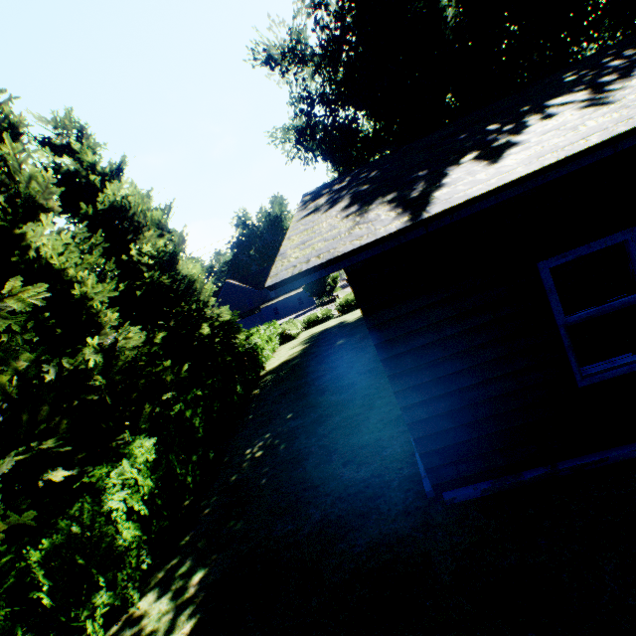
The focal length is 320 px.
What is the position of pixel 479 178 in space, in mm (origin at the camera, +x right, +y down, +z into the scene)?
(1423, -1231, 2803)

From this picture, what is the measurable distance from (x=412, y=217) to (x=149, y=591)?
262 inches

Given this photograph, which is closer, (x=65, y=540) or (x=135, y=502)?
(x=65, y=540)

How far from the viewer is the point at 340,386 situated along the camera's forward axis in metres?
10.7

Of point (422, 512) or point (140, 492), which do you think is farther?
point (140, 492)

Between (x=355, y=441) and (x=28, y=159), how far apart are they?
10317 millimetres

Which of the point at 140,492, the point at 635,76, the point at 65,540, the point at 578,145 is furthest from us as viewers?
the point at 140,492

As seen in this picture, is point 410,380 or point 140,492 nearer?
point 410,380

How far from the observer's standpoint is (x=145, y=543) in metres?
5.71

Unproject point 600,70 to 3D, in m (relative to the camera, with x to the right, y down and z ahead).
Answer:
(4.45, -3.90, 5.00)

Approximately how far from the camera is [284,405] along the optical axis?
1105cm

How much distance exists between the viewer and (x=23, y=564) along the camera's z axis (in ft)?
12.7

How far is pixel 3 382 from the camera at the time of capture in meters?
4.39

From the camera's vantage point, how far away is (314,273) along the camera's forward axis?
2.84m

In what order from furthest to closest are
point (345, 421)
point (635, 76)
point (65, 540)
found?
point (345, 421)
point (65, 540)
point (635, 76)

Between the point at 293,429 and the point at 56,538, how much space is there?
5359mm

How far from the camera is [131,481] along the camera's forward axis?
5762mm

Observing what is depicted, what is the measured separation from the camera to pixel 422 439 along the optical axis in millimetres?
4227

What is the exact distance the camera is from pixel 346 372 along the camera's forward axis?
469 inches

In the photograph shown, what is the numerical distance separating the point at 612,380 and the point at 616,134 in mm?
2888

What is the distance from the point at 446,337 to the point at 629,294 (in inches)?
301

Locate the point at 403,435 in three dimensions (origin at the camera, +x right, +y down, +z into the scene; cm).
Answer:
(171, 235, 634)

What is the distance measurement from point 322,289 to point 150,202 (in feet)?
132
